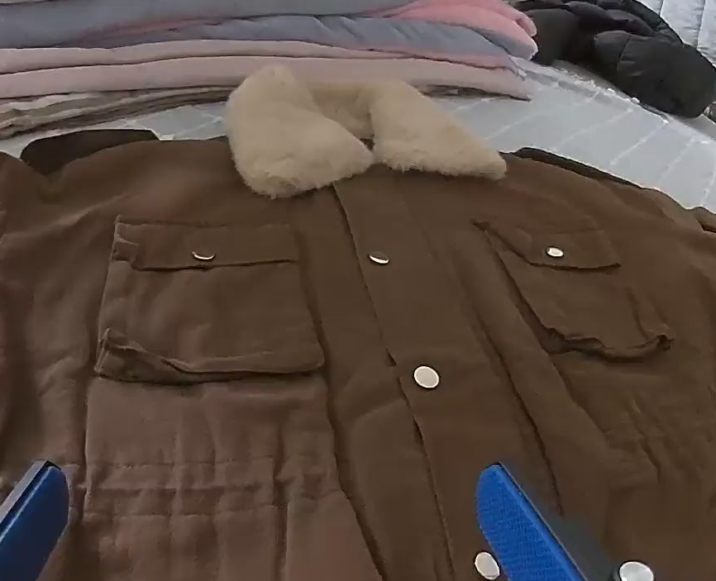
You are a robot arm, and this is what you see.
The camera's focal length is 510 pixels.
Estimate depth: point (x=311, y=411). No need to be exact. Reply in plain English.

From the look of it, point (x=311, y=411) is 10 inches from the camera.

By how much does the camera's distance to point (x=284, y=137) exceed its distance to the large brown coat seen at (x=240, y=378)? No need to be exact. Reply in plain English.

Point (x=284, y=137) sits deeper in the scene than the large brown coat seen at (x=240, y=378), by 7 inches.

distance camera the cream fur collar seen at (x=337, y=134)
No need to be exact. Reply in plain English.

The distance between the lens and the cream fur collar seen at (x=337, y=134) is 18 inches.

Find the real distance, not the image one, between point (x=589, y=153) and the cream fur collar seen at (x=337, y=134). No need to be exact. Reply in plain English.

Point (x=589, y=153) and the cream fur collar seen at (x=337, y=134) sit about 16 inches from each other.

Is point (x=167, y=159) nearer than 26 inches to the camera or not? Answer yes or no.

yes

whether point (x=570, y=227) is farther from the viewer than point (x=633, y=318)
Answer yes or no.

yes

